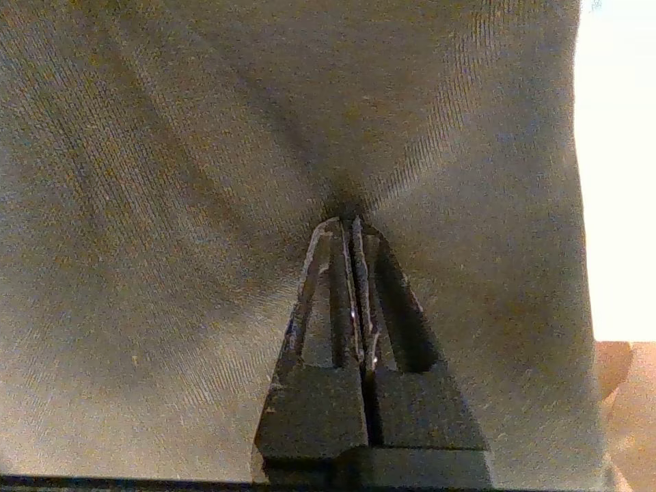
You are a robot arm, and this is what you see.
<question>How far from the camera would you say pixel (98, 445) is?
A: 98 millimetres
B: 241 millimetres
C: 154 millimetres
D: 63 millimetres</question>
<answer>C: 154 millimetres</answer>
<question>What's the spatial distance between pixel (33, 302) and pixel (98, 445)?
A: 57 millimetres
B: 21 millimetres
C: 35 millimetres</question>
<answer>A: 57 millimetres</answer>
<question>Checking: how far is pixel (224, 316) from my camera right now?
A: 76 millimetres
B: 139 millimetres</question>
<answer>B: 139 millimetres</answer>
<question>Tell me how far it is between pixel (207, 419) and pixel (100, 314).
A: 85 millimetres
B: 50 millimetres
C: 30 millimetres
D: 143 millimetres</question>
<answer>B: 50 millimetres</answer>
